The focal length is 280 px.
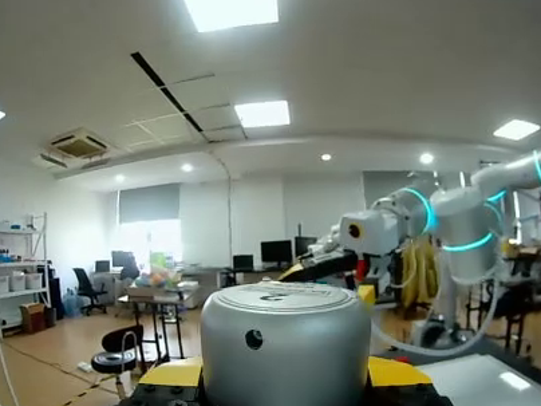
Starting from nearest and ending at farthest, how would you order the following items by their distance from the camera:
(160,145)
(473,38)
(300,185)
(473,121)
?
(473,38) → (473,121) → (160,145) → (300,185)

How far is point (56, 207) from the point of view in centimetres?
401.8

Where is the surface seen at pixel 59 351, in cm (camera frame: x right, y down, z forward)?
(-239.6, 152.3, 216.4)

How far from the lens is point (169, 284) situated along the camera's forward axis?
2.064 metres

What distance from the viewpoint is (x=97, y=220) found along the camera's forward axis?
4.919m

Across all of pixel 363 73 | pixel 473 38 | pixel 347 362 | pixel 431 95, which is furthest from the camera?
pixel 431 95

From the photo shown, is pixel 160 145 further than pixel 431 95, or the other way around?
pixel 160 145

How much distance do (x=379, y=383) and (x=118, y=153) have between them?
15.525 ft

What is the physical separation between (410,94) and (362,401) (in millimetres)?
3270

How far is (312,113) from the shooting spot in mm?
3321

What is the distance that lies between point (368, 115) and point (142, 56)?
103.52 inches

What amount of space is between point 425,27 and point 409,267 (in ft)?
9.745

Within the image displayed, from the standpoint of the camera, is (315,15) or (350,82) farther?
(350,82)

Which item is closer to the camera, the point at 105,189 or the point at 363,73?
the point at 363,73

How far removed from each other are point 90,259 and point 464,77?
20.741 feet

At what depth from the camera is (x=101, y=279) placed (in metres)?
4.413

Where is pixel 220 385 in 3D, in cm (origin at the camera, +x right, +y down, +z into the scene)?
(-1.5, 5.1, 6.8)

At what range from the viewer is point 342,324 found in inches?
2.62

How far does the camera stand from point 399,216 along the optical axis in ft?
1.470

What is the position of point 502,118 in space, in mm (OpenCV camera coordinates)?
(3067, -1275, 2754)

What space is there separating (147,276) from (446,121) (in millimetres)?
3864

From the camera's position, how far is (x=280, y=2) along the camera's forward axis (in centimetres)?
157.7

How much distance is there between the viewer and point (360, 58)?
7.181 ft
